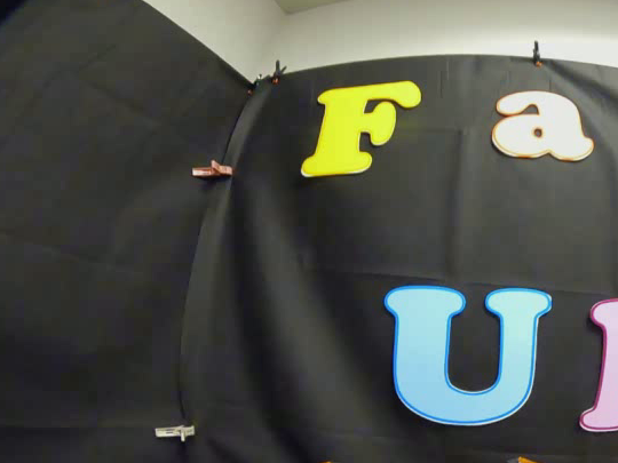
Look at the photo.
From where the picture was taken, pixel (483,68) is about 35.2in away.
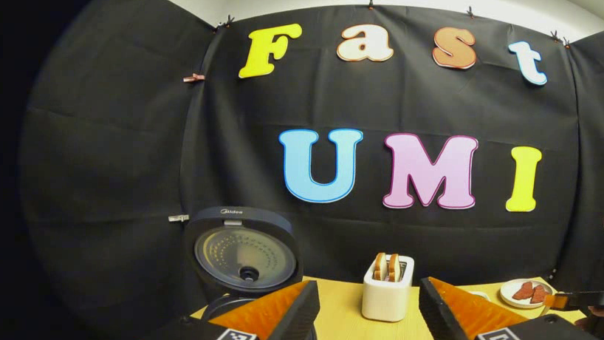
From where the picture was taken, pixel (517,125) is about 25.0in away.
